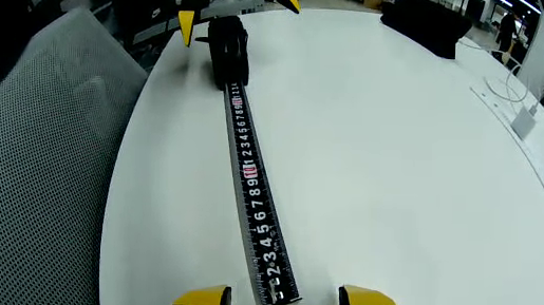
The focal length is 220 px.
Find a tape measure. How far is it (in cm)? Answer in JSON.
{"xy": [273, 280], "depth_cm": 12.9}
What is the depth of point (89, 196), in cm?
18.1
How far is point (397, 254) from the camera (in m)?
0.14
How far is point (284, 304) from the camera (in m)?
0.13
